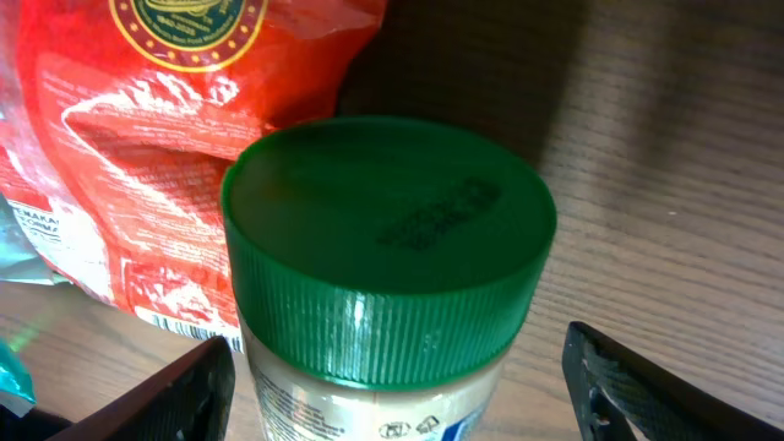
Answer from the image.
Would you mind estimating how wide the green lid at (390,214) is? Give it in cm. The physical width of the green lid at (390,214) comes out to 5.6 centimeters.
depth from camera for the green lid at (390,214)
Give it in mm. The green lid at (390,214) lies at roughly 71 millimeters from the camera.
